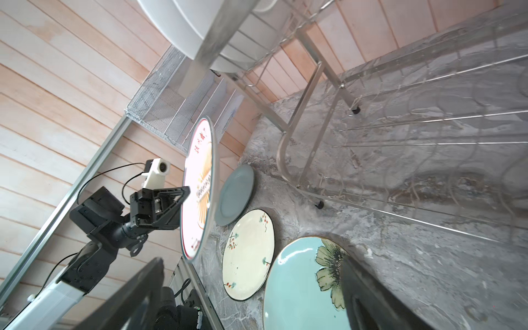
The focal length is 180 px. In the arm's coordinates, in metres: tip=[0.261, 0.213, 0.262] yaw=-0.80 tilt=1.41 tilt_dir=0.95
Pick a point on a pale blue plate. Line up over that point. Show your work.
Pale blue plate: at (299, 306)
Where the gripper would land: below the image
Gap right in the image: about -0.151 m
Gap up in the image: about 0.054 m
Image right, in the arm's axes = (cos(yaw), sin(yaw)) = (cos(-0.80), sin(-0.80)) = (0.697, -0.717)
Image up, in the arm's axes = (-sin(yaw), cos(yaw)) = (0.717, 0.697)
Move = gap right * image right + gap up * image up = -0.151 * (0.697, -0.717) + 0.054 * (0.717, 0.697) = (-0.067, 0.146) m
New position = tip + move = (0.261, 0.213) + (-0.067, 0.146) = (0.194, 0.359) m
Distance to move = sqrt((-0.067)^2 + 0.146^2) = 0.161 m
Lined up before moving (within 0.02 m)? 0.161 >= 0.02, so no
